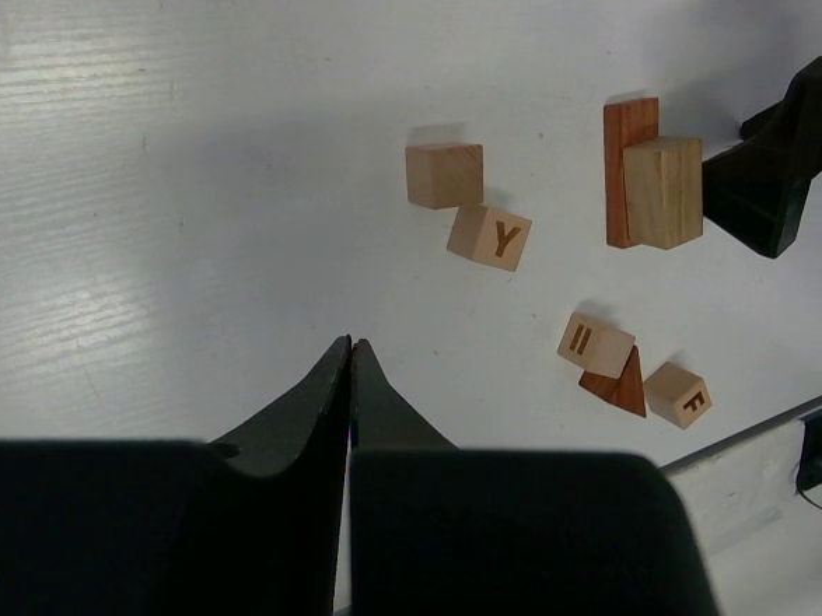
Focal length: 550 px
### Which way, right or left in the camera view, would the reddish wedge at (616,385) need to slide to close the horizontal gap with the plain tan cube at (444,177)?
Left

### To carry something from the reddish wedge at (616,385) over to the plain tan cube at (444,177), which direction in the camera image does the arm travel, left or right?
Left

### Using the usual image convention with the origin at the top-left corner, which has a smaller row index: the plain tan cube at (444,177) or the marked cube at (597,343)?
The plain tan cube

